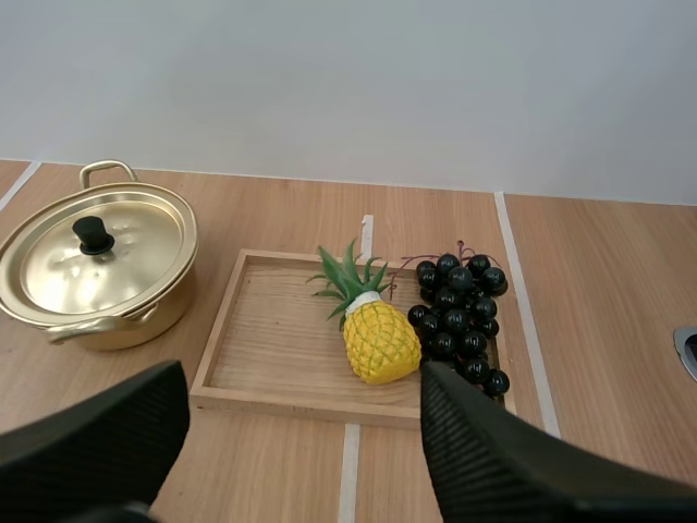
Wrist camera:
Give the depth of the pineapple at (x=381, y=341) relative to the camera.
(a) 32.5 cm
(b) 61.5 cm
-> (a)
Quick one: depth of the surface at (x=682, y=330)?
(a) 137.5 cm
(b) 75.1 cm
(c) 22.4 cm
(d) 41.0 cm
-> (d)
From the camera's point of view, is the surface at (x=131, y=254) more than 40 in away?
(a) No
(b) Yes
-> (a)
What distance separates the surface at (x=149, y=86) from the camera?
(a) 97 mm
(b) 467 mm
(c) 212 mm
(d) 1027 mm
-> (b)
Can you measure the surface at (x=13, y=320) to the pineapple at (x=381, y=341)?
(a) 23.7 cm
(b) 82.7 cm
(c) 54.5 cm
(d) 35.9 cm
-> (d)
